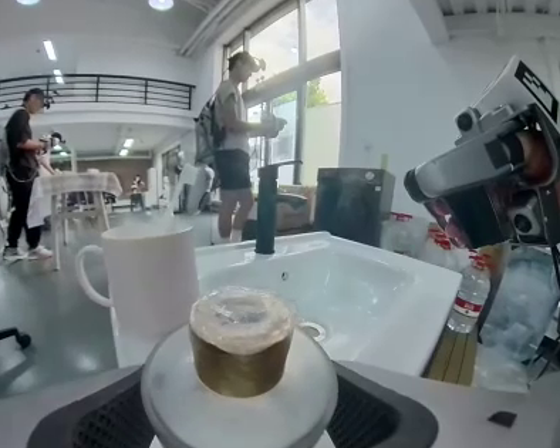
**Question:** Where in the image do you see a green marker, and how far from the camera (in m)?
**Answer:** The camera can't see the green marker from here.

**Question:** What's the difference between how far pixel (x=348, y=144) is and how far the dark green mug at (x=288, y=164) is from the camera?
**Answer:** I don't see any dark green mug in this image.

